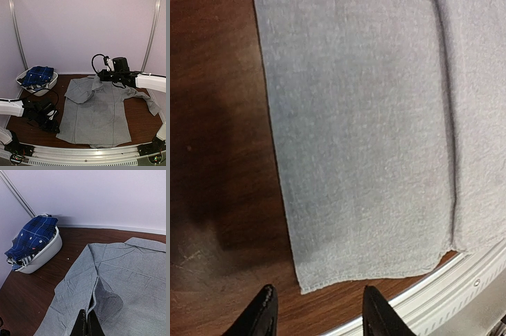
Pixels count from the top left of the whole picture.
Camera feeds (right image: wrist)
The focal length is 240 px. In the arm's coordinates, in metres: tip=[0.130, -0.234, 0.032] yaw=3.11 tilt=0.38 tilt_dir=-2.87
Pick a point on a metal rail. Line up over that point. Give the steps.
Metal rail: at (479, 283)
Spot straight below the gripper: (300, 260)
Gap right in the picture: about 0.228 m
Gap up in the picture: about -0.124 m
Picture right, in the arm's axes = (cos(yaw), sin(yaw)) = (cos(3.11), sin(3.11)) = (-1.000, 0.032)
Picture up, in the arm's axes = (-sin(yaw), cos(yaw)) = (-0.032, -1.000)
Move = gap right * picture right + gap up * picture up = 0.228 * (-1.000, 0.032) + (-0.124) * (-0.032, -1.000) = (-0.224, 0.131) m
Target = tip + move = (0.130, -0.234) + (-0.224, 0.131) = (-0.094, -0.103) m
Distance to move = sqrt((-0.224)^2 + 0.131^2) = 0.259 m
Lined up before moving (within 0.02 m)? 0.259 >= 0.02, so no
